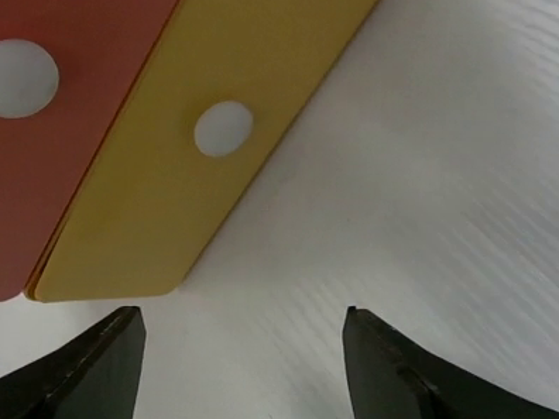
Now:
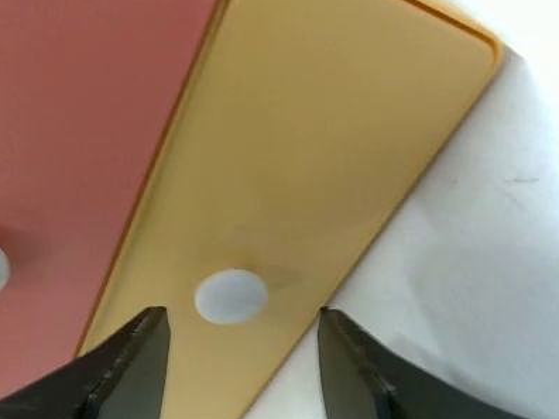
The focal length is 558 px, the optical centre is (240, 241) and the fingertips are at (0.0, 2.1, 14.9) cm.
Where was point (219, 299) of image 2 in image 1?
[214, 132]
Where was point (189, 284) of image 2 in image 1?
[191, 117]
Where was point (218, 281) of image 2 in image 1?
[215, 114]
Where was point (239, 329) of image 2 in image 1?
[227, 160]
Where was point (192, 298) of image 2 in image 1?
[192, 131]
